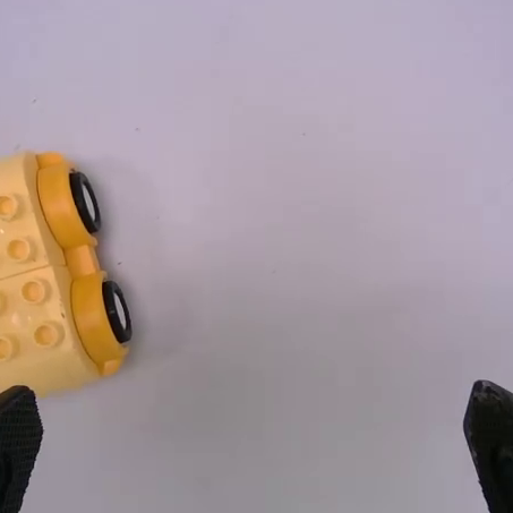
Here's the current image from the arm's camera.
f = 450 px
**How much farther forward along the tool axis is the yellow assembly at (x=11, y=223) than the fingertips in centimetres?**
7.5

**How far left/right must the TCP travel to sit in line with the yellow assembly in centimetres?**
8.6 left

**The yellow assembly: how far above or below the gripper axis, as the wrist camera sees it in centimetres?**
1.1 up

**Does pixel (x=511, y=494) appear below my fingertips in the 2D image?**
yes

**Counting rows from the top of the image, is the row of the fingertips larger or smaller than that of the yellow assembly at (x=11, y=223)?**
larger

